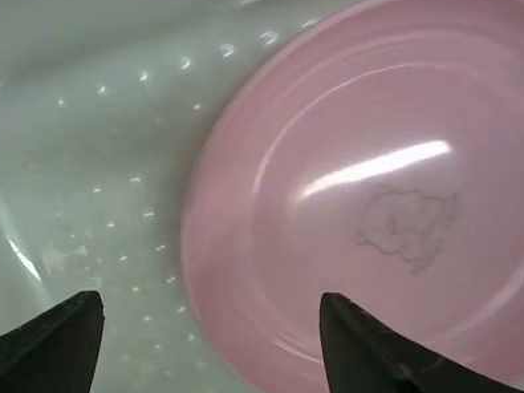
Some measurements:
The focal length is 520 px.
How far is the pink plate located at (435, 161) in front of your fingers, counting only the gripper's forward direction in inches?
about 3.5 inches
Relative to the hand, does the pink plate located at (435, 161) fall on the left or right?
right
